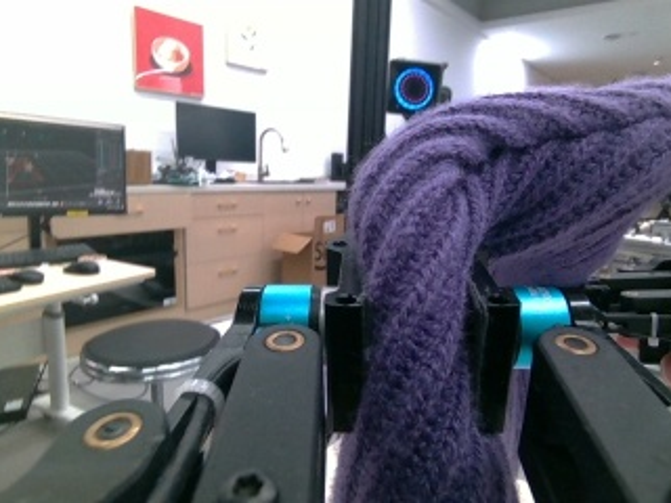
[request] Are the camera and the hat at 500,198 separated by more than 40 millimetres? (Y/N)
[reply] Y.
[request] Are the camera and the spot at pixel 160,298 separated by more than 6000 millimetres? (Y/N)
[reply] N.
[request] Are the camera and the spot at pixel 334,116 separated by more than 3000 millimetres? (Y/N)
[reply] Y.
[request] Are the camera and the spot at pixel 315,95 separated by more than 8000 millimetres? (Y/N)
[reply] N.
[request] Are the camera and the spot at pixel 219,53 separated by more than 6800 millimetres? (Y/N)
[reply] N.
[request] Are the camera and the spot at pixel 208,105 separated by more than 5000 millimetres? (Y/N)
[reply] N.
